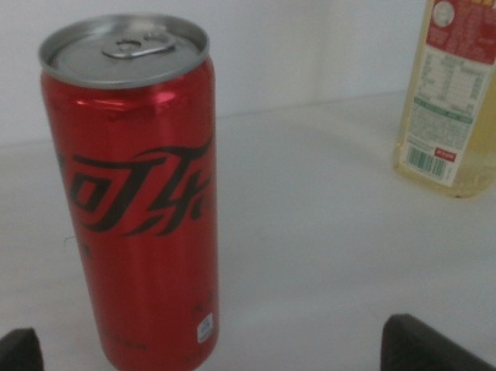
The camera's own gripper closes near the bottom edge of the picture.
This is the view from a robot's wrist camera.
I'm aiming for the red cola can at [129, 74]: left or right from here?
left

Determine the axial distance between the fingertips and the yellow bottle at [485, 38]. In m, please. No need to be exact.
0.20 metres

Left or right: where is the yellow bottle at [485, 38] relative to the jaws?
right

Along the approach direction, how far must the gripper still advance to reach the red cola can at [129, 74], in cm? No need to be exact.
6 centimetres

